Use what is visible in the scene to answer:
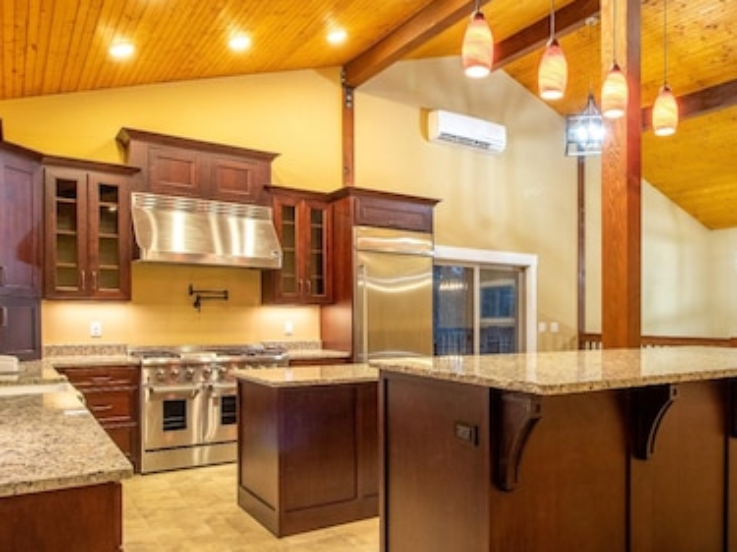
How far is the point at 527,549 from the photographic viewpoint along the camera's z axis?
6.61 ft

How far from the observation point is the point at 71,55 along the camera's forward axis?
14.8 ft

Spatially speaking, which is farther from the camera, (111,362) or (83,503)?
(111,362)

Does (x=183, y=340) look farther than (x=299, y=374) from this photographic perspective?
Yes

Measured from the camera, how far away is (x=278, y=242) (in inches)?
223

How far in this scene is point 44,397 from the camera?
2430 mm

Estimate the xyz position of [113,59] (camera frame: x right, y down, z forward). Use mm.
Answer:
(-1820, -1547, 4781)

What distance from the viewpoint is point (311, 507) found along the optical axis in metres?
3.55

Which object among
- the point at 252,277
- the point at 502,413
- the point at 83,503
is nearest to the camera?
the point at 83,503

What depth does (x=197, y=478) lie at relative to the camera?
4784mm

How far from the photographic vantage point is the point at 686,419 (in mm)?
2525

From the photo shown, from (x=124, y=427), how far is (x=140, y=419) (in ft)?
0.39

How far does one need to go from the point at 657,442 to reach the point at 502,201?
18.3ft

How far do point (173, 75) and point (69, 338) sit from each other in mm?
2334

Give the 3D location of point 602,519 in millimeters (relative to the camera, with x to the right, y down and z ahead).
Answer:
(865, 901, 2223)

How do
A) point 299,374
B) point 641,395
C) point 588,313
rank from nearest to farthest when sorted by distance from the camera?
point 641,395 < point 299,374 < point 588,313

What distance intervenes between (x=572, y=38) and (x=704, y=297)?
16.8 ft

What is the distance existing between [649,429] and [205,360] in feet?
12.2

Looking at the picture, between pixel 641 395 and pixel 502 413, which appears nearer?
pixel 502 413

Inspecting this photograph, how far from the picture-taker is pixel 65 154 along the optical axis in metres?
5.27

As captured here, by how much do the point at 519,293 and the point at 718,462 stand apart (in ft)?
17.5

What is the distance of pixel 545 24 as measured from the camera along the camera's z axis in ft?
20.5

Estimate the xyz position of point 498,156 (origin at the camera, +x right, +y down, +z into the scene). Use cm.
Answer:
(162, -148, 775)
